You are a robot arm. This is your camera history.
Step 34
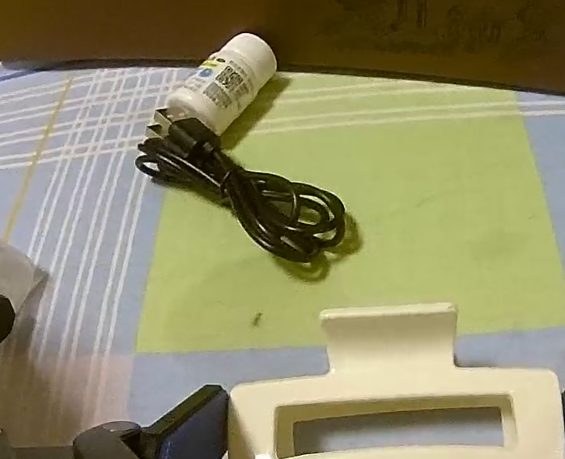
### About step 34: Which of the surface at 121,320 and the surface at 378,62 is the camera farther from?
The surface at 378,62

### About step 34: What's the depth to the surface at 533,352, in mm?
174 mm

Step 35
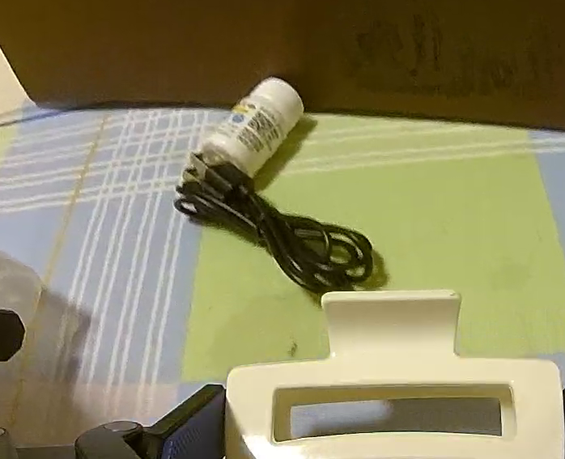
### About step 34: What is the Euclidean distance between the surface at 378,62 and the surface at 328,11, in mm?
33 mm

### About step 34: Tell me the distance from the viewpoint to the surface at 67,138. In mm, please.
280 mm

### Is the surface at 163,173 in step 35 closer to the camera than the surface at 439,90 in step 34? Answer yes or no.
No

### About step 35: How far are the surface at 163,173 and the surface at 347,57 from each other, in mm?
104 mm

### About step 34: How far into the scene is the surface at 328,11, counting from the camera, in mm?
239 mm

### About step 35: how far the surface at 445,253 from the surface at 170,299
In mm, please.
112 mm

